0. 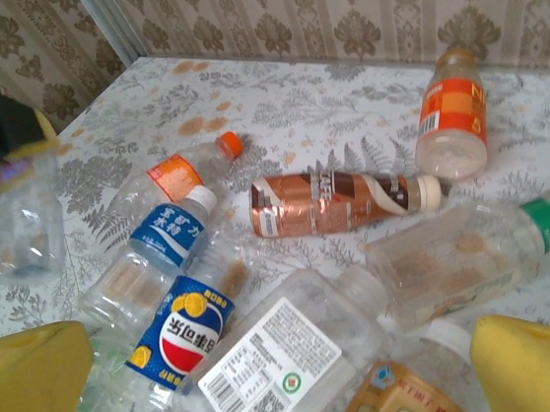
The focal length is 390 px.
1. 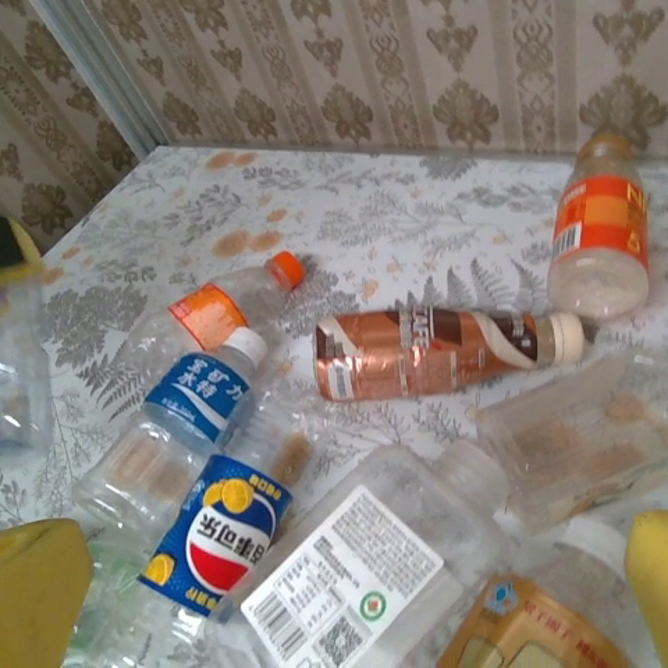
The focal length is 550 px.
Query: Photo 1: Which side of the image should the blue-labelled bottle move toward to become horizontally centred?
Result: right
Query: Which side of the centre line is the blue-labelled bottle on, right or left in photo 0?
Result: left
